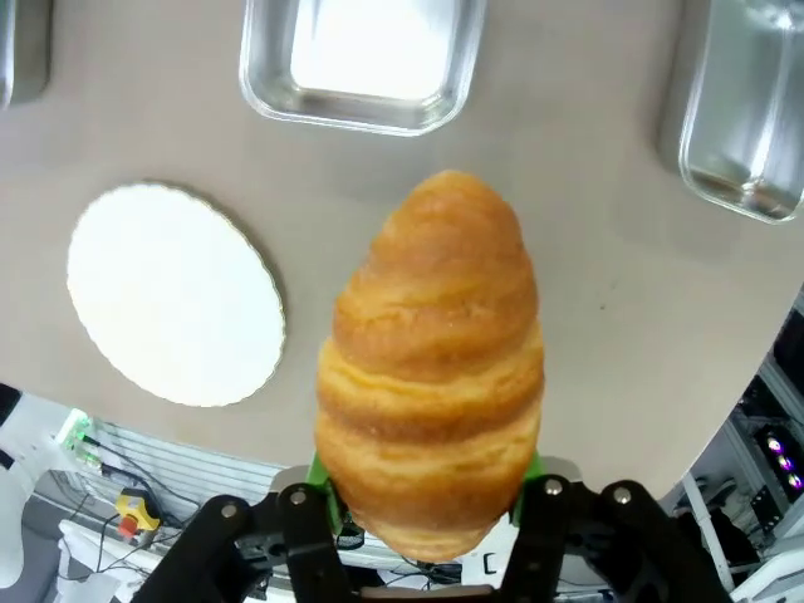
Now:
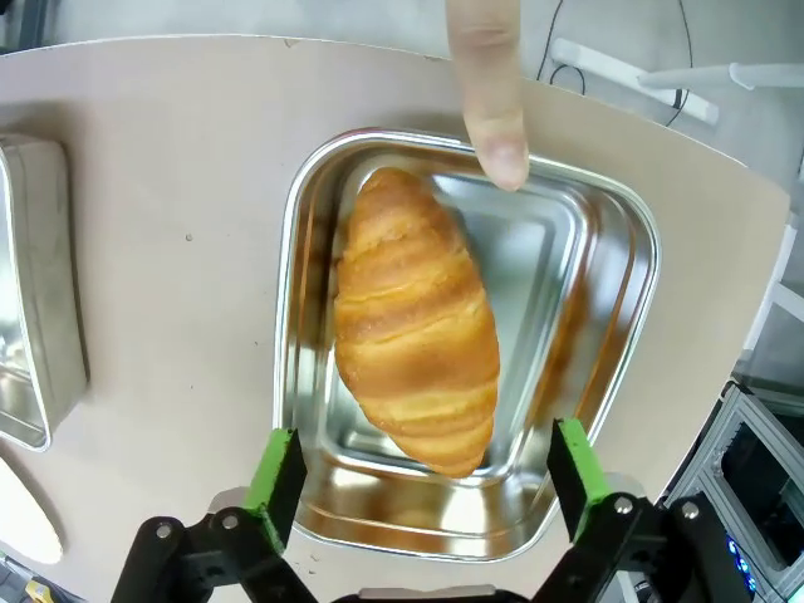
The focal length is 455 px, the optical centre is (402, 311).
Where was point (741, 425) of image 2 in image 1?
[791, 312]
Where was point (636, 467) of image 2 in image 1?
out of view
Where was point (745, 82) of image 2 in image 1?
out of view
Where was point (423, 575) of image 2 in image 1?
[690, 299]
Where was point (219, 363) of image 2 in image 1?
[595, 72]
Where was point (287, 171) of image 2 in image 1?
out of view
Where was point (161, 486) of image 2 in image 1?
hidden
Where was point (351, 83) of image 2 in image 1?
out of view
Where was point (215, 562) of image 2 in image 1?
on the gripper
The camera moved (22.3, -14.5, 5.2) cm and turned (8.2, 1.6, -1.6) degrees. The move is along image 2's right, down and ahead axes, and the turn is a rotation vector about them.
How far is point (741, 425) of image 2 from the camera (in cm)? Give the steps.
In image 1: (791, 312)
Lens distortion: too large to triangulate
Depth ≈ 108.2 cm
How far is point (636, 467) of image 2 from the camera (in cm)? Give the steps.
In image 1: out of view, so can't triangulate
Depth ≈ 24.4 cm
